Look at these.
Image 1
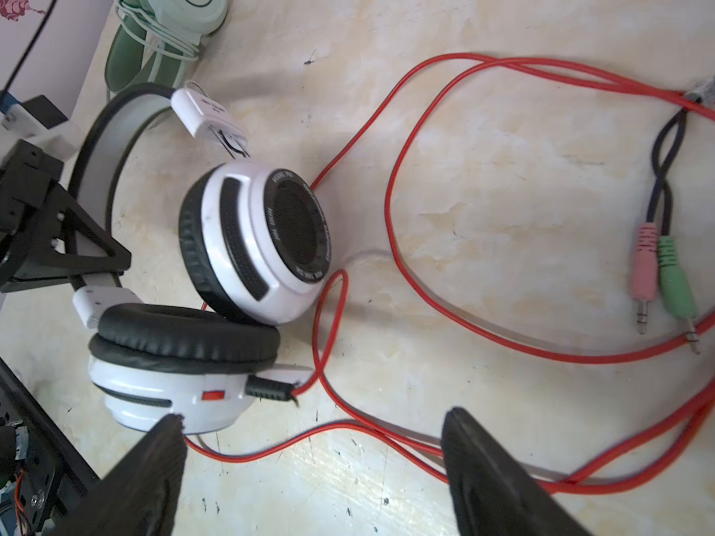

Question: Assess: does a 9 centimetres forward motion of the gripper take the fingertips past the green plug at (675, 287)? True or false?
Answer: True.

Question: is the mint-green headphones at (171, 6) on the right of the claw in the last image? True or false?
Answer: False.

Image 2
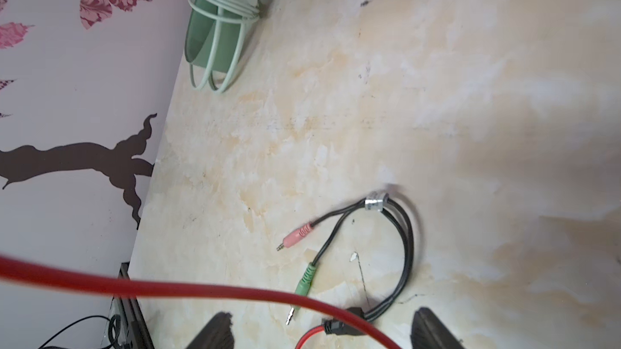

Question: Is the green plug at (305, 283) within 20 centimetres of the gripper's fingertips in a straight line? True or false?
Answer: True.

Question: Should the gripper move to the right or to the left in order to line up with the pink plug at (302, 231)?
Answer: Left.

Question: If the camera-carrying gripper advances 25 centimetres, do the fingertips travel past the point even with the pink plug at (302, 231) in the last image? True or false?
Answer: True.

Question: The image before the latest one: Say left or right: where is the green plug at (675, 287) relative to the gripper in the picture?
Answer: Right.

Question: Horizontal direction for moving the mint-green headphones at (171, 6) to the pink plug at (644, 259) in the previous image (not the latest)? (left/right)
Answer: Right.

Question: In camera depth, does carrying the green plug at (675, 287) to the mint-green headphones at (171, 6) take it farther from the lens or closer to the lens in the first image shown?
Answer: Farther.

